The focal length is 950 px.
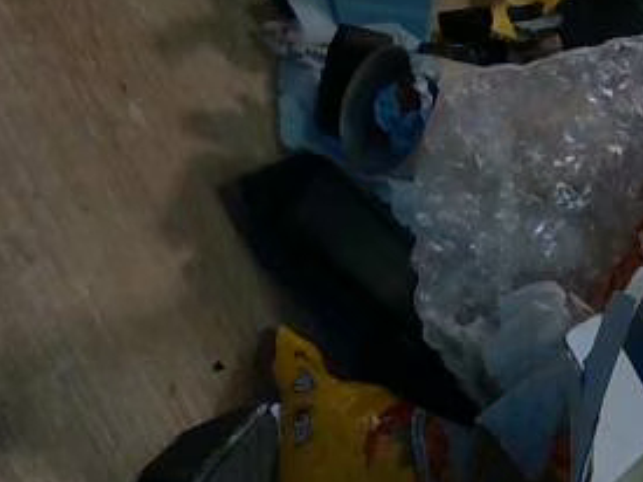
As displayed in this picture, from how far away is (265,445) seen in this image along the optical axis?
0.351 ft

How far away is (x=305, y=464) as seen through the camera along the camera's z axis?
0.21 m

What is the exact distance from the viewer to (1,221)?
202 mm

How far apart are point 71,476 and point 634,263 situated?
143 millimetres

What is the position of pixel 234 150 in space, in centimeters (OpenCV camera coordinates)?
(-2.2, -2.3, 25.9)

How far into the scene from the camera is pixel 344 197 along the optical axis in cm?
25.2

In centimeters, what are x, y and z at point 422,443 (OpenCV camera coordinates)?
(2.3, 4.7, 21.6)

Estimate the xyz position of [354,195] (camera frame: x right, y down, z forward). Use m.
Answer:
(0.009, -0.012, 0.254)

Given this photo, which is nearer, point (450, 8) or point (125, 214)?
point (125, 214)

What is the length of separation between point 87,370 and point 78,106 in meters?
0.07

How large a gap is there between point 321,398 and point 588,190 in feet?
0.29

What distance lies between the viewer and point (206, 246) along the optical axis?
0.23 metres

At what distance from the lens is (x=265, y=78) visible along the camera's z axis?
28.4cm

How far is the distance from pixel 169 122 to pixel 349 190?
0.05m

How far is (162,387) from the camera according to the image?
0.674 feet

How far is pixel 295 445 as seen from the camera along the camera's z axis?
21.0 cm

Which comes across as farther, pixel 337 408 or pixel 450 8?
pixel 450 8

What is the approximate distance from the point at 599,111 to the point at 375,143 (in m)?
0.06

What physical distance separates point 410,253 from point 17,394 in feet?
0.34

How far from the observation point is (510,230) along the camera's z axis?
23.3 centimetres

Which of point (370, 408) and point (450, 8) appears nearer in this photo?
point (370, 408)
